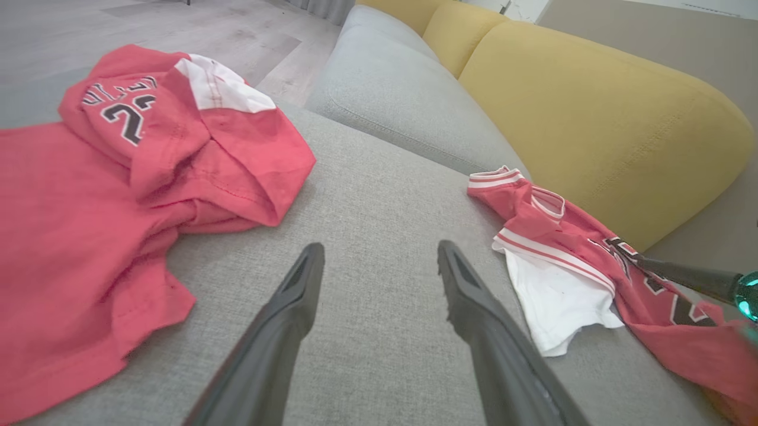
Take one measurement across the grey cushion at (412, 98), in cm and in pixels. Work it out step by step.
Physical size ≈ 49.4 cm
Edges: (327, 63), (502, 136)
Apparent size = sqrt((502 - 327)^2 + (136 - 63)^2) = 190 px
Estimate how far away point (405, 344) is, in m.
0.175
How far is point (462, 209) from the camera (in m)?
0.322
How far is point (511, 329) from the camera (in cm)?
6.9
